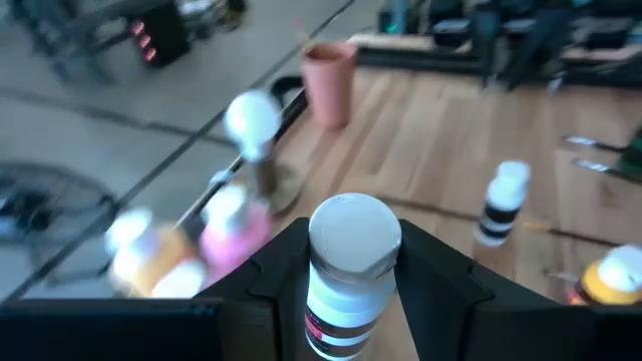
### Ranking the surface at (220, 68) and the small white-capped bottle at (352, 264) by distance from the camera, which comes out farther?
the surface at (220, 68)

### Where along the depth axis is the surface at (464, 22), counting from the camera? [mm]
360 mm

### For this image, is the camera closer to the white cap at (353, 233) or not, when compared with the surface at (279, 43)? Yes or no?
yes

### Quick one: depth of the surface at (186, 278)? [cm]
17.8 cm

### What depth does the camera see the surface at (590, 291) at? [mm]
248 mm

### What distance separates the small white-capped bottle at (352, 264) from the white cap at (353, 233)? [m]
0.009 m

